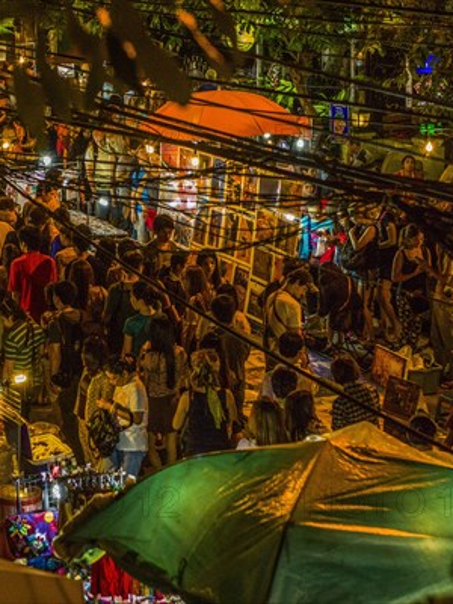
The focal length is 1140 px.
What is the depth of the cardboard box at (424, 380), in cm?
1107.0
